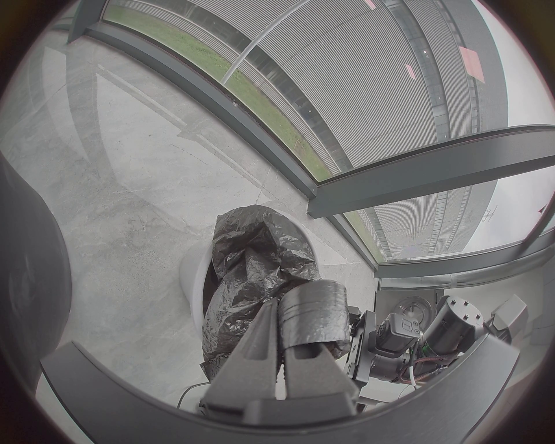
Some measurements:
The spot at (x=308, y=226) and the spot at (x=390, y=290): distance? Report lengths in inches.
The distance from the spot at (x=308, y=226) to the spot at (x=390, y=290) is 69 in.
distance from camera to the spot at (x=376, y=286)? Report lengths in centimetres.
Seen from the camera, the spot at (x=376, y=286) lies at a depth of 171 cm.
